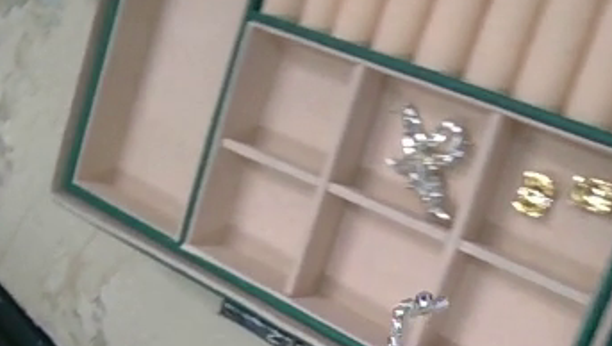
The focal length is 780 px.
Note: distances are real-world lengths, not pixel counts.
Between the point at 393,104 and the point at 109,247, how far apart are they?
195 mm

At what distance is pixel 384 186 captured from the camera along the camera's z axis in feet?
0.85

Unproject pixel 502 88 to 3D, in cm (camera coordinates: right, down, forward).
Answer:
(5.7, -2.4, 22.3)

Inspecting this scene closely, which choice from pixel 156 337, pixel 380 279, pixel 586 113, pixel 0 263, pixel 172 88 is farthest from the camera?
pixel 0 263

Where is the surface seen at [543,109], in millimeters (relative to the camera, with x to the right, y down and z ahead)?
(66, -18, 214)

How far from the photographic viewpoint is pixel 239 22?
0.906ft

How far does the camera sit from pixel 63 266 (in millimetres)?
413

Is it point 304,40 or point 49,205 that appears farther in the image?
point 49,205

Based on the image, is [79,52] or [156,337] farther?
[79,52]

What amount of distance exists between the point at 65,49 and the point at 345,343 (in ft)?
0.82

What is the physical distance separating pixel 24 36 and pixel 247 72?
8.24 inches

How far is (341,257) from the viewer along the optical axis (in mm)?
265

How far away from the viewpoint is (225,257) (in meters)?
0.28

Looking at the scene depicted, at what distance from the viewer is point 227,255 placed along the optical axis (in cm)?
28.3

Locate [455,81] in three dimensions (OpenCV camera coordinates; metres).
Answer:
(0.044, -0.026, 0.228)

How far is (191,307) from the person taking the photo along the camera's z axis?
14.19 inches

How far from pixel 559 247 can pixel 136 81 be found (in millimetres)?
185

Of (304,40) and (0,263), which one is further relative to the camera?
(0,263)

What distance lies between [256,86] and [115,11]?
0.227ft

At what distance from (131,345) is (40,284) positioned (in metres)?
0.07

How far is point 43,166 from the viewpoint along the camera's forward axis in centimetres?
42.6

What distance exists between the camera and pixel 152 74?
325mm

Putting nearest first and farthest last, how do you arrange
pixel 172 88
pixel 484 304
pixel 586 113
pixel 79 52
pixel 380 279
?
pixel 586 113 → pixel 484 304 → pixel 380 279 → pixel 172 88 → pixel 79 52
